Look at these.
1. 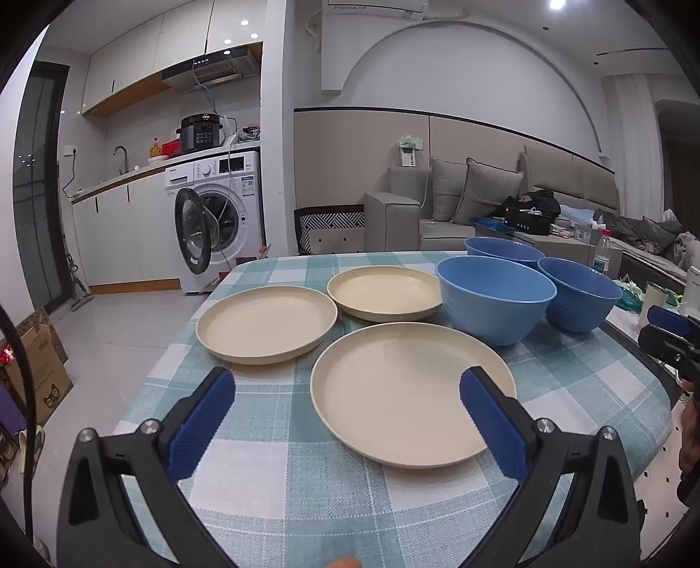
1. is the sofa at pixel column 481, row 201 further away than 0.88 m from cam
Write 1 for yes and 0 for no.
1
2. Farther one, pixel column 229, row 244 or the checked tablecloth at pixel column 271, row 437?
pixel column 229, row 244
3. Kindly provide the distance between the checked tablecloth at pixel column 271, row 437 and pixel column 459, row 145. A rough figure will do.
2.3 m
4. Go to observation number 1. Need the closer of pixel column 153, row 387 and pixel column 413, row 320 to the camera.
pixel column 153, row 387
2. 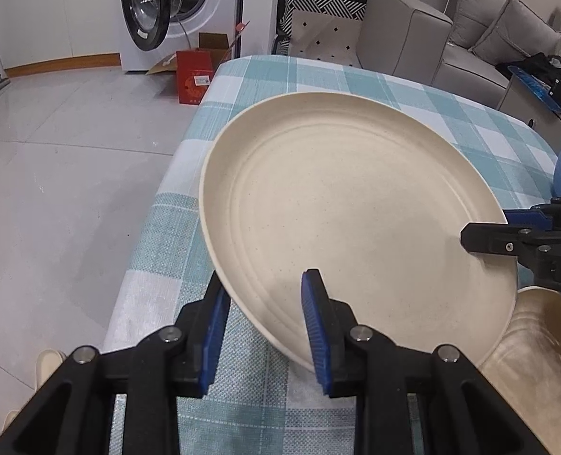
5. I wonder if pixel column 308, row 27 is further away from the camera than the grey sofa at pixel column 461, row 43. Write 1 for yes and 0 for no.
1
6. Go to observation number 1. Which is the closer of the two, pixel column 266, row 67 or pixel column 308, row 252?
pixel column 266, row 67
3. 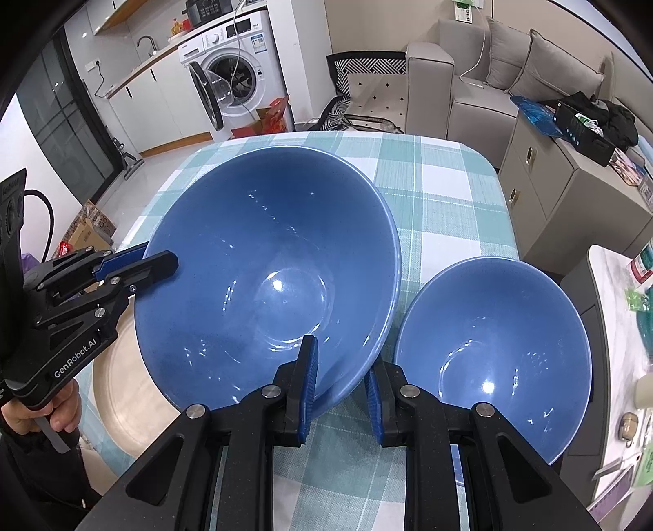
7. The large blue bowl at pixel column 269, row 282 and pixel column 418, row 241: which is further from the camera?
pixel column 418, row 241
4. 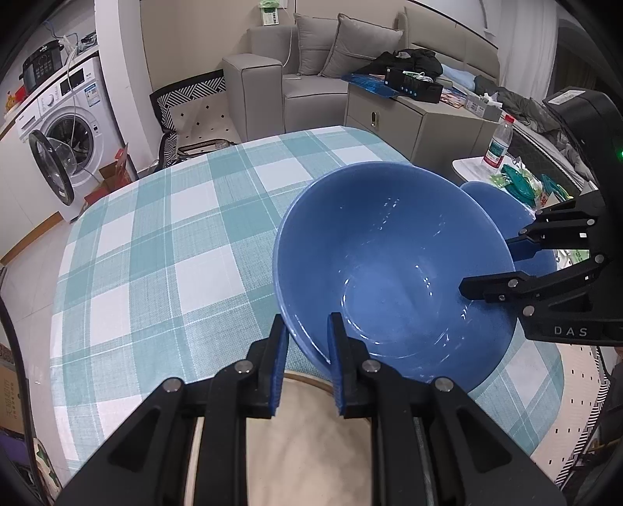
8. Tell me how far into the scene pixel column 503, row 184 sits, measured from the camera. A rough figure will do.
0.6 m
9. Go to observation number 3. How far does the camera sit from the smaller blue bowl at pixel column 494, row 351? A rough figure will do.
0.2 m
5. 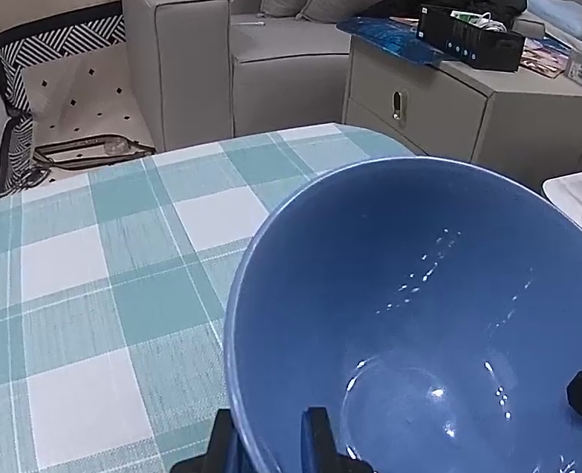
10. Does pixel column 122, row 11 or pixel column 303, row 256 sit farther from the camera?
pixel column 122, row 11
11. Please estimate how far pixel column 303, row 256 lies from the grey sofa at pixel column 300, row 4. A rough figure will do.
1.5 m
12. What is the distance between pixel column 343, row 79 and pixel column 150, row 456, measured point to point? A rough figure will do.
1.1 m
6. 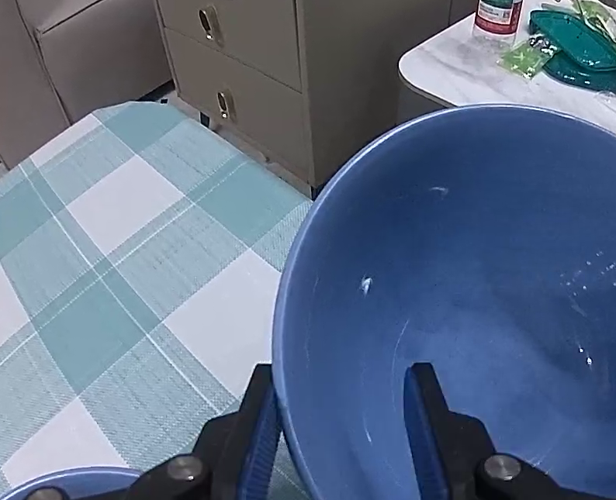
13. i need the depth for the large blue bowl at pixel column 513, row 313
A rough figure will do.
0.2 m
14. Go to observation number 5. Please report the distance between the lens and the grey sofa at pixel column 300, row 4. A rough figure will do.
1.4 m
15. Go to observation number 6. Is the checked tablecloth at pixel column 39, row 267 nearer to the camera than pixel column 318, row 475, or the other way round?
pixel column 318, row 475
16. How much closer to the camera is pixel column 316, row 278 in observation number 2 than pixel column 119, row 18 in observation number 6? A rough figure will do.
0.8 m
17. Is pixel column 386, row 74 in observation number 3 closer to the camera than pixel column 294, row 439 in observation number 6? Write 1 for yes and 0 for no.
0
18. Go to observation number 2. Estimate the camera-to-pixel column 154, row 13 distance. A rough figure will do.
0.9 m
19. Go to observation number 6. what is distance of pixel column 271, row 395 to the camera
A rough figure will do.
0.1 m
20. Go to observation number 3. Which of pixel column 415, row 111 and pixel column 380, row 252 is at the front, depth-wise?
pixel column 380, row 252
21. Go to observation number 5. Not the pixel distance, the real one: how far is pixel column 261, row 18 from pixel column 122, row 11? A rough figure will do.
0.5 m
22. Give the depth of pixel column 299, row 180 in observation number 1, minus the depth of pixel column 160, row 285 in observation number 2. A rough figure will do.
1.7 m
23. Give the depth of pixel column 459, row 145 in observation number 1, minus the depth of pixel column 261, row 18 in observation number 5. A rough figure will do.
0.4 m
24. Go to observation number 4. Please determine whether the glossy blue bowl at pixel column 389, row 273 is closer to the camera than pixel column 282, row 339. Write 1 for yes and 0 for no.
0
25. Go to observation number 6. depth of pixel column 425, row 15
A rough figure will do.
0.7 m
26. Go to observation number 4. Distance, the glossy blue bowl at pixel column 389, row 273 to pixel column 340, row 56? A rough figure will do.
1.4 m
